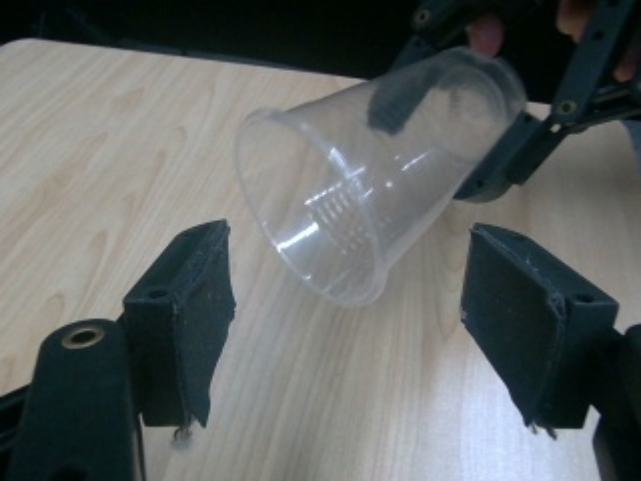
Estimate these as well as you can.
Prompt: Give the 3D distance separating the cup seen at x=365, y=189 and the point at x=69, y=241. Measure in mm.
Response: approximately 241 millimetres

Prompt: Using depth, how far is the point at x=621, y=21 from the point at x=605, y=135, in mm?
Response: approximately 250 millimetres

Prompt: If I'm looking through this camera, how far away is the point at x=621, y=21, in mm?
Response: approximately 137 millimetres

